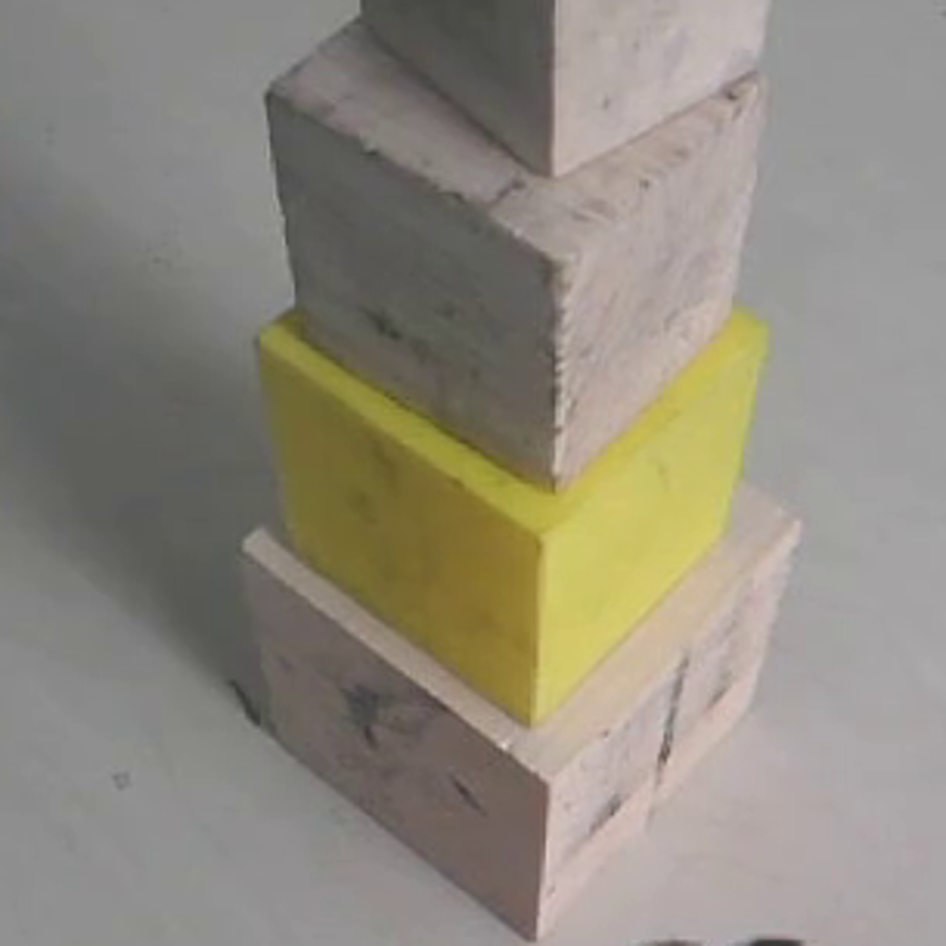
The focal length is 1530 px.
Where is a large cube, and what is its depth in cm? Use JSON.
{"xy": [525, 305], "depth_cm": 20.2}
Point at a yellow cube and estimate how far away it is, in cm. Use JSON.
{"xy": [516, 581], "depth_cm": 24.3}
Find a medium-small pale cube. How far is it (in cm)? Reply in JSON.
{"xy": [510, 807], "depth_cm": 29.2}
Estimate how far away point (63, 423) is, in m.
0.402
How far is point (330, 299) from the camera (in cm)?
22.8
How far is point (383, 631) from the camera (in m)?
0.285
